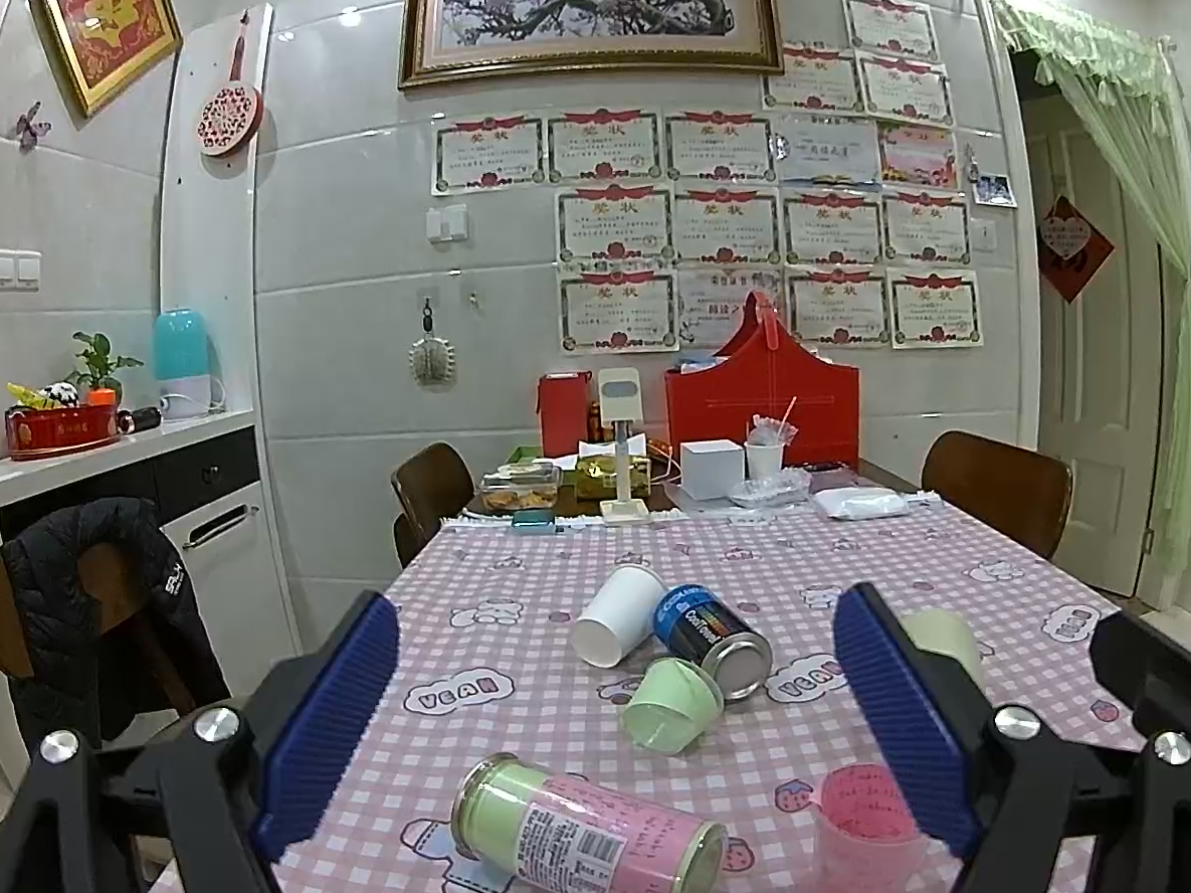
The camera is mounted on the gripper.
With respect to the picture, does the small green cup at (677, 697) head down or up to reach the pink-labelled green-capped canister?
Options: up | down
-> down
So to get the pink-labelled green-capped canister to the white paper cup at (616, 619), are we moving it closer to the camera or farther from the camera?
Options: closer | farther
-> farther
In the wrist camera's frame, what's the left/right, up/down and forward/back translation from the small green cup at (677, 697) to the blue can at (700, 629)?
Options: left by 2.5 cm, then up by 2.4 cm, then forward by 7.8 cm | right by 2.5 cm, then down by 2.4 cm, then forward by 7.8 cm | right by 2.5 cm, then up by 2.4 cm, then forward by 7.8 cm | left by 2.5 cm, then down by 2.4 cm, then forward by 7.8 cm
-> right by 2.5 cm, then up by 2.4 cm, then forward by 7.8 cm
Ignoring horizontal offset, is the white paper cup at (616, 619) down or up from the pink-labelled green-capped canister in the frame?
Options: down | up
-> up
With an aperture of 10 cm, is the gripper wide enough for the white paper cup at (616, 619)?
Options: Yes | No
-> Yes
